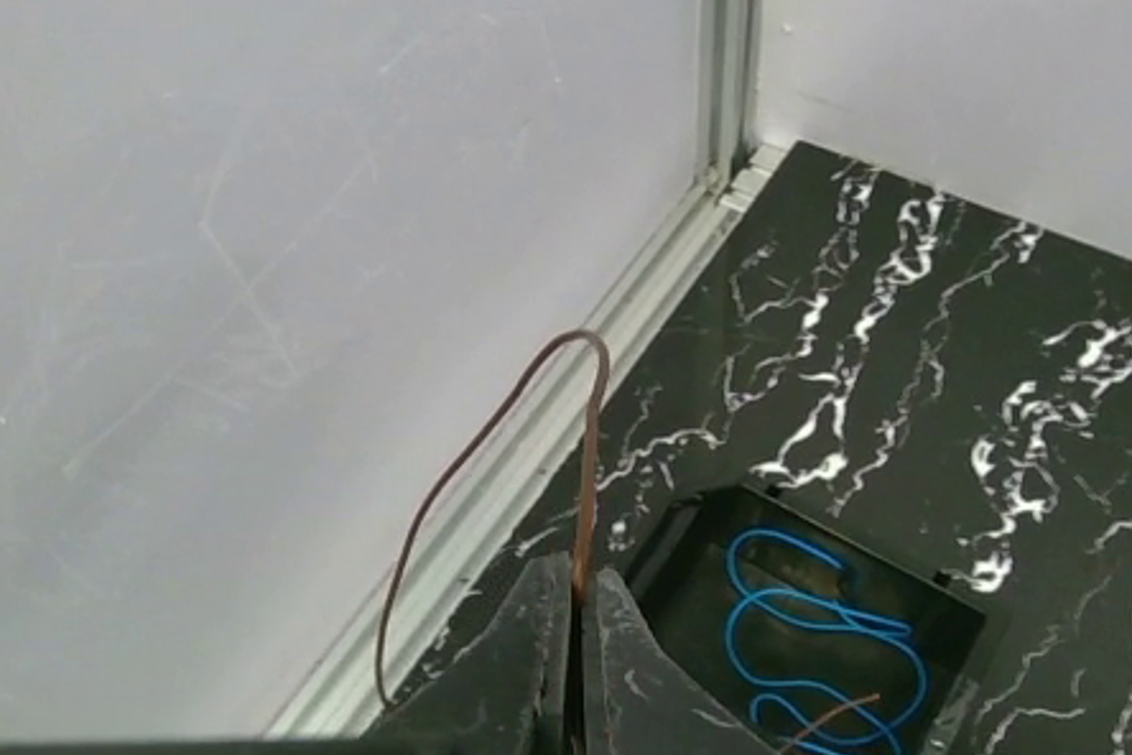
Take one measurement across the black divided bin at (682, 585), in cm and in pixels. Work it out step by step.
True span: about 17.9 cm
Edges: (642, 548), (961, 719)
Apparent span = sqrt((961 - 642)^2 + (719 - 548)^2) = 362 px
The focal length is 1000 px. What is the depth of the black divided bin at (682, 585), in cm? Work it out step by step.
Distance from the camera = focal length * true span / apparent span = 1000 * 17.9 / 362 = 49.4 cm
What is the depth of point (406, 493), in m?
0.58
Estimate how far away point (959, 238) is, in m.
0.67
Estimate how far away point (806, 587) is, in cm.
53.5
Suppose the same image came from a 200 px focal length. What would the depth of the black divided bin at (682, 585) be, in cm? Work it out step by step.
Distance from the camera = focal length * true span / apparent span = 200 * 17.9 / 362 = 9.9 cm
